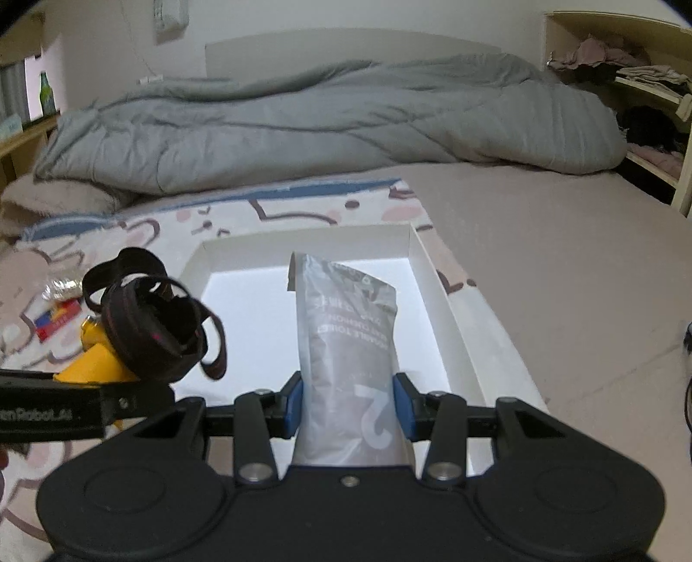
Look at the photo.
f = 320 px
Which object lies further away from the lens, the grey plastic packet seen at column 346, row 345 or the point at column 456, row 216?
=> It's the point at column 456, row 216.
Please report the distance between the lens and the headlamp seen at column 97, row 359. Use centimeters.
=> The depth is 12.8 cm.
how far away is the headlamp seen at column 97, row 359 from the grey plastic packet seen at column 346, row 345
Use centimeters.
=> Around 13.3 cm.
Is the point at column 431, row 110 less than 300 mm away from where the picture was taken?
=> No
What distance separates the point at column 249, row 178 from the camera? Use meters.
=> Around 0.657 m.
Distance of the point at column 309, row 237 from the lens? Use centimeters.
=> The point at column 309, row 237 sits about 38.3 cm away.
